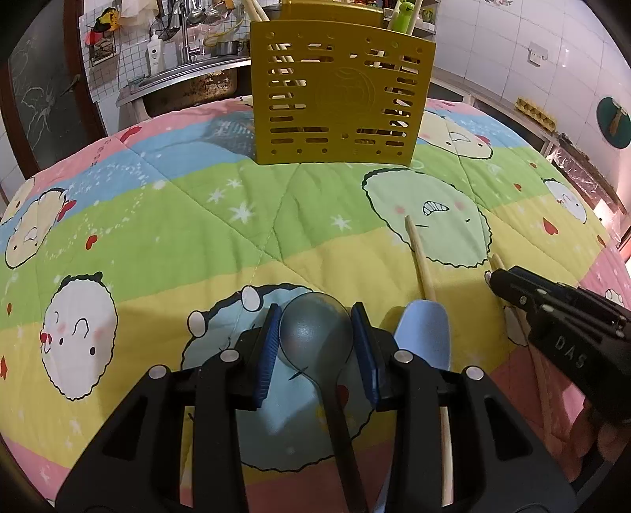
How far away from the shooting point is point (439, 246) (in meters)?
0.155

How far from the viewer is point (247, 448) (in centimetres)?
7.8

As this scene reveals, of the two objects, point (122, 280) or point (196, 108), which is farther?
point (196, 108)

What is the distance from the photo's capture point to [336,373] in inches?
4.05

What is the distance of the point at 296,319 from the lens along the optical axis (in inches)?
4.52

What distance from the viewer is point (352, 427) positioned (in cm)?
8.7

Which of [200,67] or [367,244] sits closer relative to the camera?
[367,244]

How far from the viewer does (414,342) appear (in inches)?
4.09

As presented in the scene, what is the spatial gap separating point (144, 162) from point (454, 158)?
0.351 meters

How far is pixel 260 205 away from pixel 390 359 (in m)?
0.136

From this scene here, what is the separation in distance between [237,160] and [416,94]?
0.570 ft

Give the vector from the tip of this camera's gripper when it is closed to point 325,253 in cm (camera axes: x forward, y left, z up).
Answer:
(1.5, -0.7, 3.3)

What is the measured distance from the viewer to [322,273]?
0.138 meters

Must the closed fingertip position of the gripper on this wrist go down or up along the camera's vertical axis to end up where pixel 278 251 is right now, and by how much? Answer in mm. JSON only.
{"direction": "up", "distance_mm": 35}

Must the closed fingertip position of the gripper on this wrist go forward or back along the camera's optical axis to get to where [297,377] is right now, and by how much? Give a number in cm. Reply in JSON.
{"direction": "back", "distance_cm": 2.9}

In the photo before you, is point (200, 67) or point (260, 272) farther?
point (200, 67)

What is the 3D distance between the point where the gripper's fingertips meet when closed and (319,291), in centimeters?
1.4

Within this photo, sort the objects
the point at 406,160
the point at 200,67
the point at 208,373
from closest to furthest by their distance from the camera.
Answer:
the point at 208,373, the point at 406,160, the point at 200,67

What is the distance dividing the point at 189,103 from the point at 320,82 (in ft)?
3.120

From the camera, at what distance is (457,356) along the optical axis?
108mm

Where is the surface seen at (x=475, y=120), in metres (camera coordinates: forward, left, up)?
(0.345, -0.308, 0.252)

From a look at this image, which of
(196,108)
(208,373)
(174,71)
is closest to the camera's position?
(208,373)

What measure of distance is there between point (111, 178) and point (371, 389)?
0.984 ft

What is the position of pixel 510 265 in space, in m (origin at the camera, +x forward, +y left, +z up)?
(0.148, -0.156, -0.011)

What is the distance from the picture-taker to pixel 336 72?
15.2cm

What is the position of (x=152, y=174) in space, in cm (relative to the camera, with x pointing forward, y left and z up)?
(19.2, 16.0, 7.5)

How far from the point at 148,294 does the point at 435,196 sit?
0.749 ft
